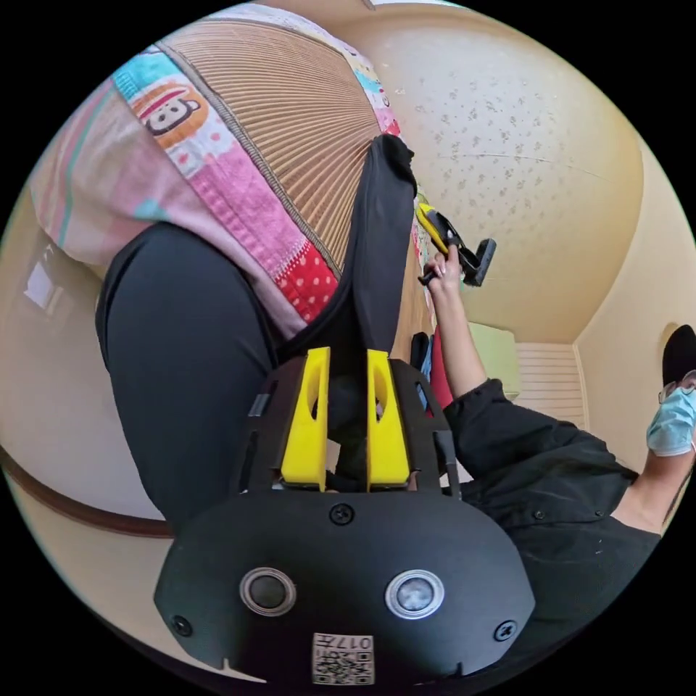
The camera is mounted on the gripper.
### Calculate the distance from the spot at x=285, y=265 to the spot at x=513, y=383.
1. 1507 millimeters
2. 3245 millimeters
2

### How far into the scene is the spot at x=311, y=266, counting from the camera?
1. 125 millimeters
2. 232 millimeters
2

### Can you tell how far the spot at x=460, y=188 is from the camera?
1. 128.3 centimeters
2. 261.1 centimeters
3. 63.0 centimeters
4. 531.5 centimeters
1

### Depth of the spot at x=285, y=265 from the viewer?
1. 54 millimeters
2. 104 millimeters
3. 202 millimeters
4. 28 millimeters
3

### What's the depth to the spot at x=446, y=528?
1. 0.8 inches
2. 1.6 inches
2

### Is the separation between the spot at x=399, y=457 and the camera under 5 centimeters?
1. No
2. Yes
1

